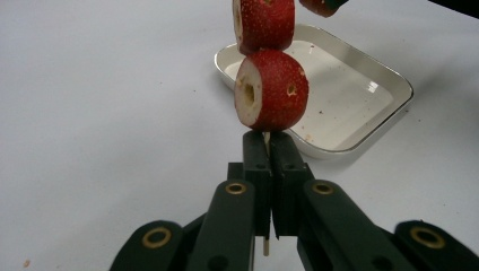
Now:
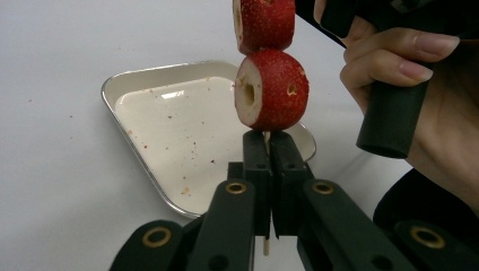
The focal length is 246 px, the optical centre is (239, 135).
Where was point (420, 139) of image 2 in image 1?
out of view
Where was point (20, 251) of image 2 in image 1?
[207, 189]
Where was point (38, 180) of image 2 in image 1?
[194, 140]
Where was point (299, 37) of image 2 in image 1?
out of view
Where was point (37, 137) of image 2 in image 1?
[178, 109]
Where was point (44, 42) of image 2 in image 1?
[147, 35]
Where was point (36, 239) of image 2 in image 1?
[213, 181]
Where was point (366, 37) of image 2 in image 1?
out of view
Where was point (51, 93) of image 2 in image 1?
[171, 74]
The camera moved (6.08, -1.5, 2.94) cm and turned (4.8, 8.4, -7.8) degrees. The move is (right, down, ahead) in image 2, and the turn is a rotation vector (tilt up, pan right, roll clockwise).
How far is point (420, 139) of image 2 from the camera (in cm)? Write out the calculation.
Same point in image 1: out of view, so can't triangulate
Depth by eye ≈ 13.4 cm
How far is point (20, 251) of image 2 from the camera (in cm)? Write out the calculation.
Same point in image 1: (207, 189)
Lens distortion: small
With the camera's turn undone = (207, 189) rotated by (-4.8, -8.4, 7.8) degrees = (159, 206)
Disparity in x = 159 − 20 = 139 px
Pixels from centre = 159 − 239 = -80 px
Depth = (focal length × move right − pixels from centre × move ahead) / disparity = (246 × 6.08 − (-80) × 2.94) / 139 = (1495.68 − (-235.2)) / 139 = 1730.88 / 139 = 12.5 cm
